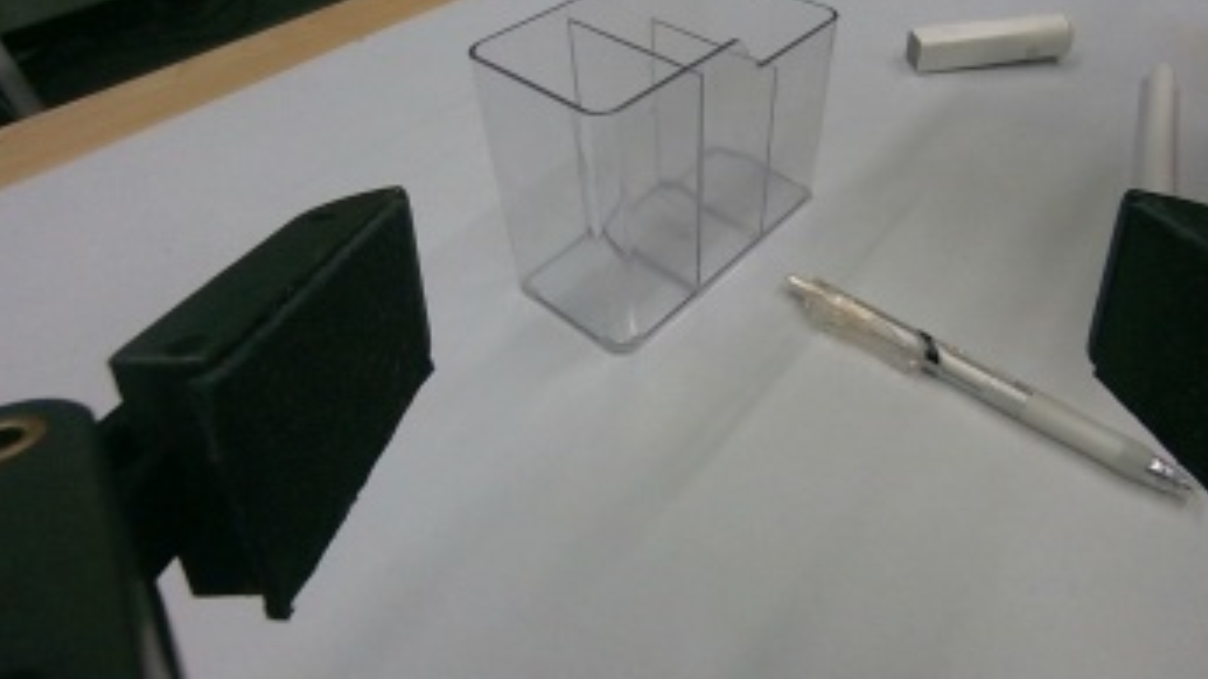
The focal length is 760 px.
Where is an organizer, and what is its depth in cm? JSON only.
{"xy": [656, 222], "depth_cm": 25.2}
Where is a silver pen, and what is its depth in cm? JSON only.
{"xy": [845, 316], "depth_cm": 28.4}
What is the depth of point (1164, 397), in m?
0.082
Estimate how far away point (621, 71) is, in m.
0.257
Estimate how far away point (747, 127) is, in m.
0.268
